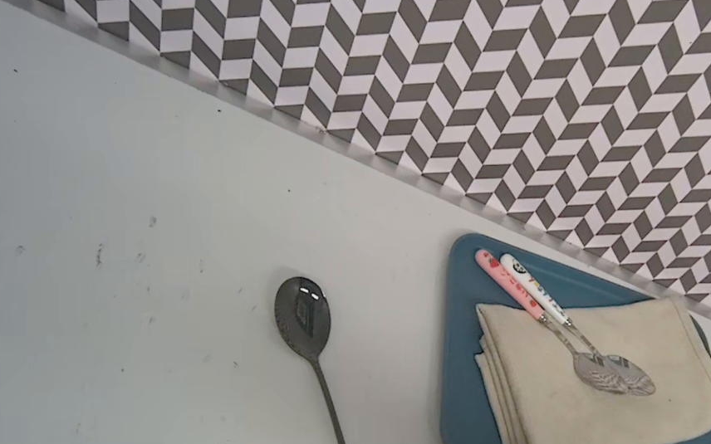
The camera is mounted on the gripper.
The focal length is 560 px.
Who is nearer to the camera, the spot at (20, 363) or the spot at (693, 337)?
The spot at (20, 363)
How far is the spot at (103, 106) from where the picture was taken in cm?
49 centimetres
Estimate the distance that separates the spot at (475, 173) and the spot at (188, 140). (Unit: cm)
26 centimetres
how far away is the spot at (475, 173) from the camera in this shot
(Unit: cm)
56 centimetres
